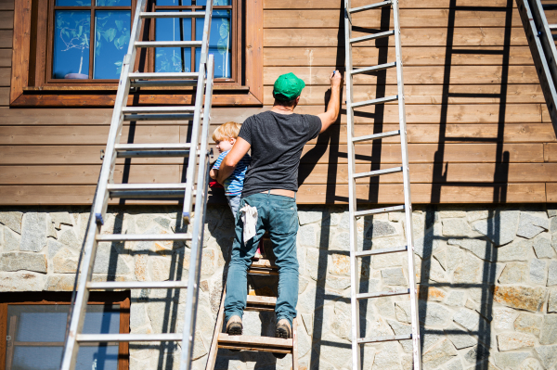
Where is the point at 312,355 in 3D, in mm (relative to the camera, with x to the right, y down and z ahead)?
(267, 1347, 3875)

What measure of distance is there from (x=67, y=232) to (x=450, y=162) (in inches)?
128

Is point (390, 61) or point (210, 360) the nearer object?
point (210, 360)

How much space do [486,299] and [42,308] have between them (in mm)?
3623

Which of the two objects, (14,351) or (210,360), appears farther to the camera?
(14,351)

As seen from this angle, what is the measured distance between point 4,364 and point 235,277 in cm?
219

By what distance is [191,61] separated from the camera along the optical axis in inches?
177

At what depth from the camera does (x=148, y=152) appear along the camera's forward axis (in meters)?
3.21

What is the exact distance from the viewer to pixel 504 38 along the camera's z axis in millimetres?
4309

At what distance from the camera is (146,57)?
14.4 ft

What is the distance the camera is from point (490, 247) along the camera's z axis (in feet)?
13.2

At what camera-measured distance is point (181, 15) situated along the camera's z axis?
13.1 feet

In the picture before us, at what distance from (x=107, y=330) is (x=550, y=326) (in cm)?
355

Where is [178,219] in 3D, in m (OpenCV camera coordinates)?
(-0.83, 0.28, 4.06)

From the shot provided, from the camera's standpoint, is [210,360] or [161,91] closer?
[210,360]

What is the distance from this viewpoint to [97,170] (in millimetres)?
4109

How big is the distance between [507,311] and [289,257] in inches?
75.8

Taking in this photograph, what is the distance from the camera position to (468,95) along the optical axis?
13.9 ft

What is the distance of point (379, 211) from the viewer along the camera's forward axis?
3.51 meters

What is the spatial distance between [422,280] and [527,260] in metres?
0.87

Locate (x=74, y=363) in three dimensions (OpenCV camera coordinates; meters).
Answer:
(-1.01, 0.89, 2.44)
